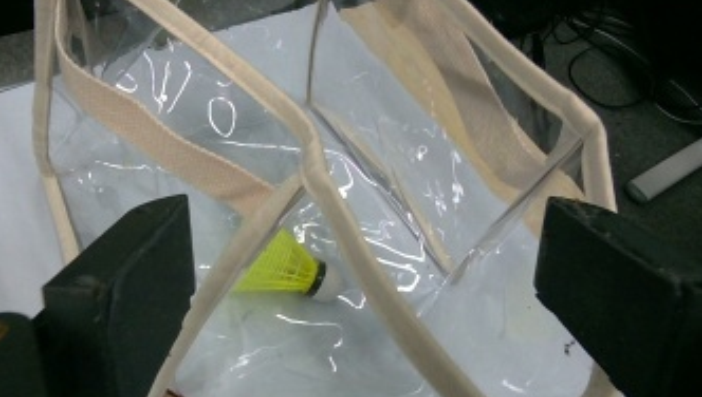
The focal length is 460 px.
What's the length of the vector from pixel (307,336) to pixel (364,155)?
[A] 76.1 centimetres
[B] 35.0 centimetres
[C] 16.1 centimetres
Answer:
C
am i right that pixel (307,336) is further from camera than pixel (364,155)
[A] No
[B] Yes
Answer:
A
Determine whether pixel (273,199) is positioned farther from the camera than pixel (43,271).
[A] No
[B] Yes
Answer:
A
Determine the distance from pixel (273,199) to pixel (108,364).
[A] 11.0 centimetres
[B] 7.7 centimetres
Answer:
A
